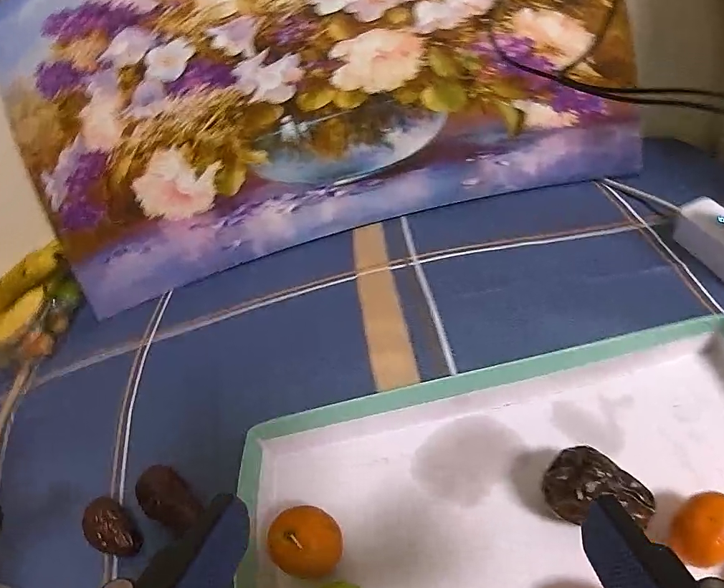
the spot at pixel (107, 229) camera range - 0.385 meters
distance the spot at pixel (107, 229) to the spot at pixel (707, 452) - 0.509 meters
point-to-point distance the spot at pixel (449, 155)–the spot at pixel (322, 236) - 0.135 meters
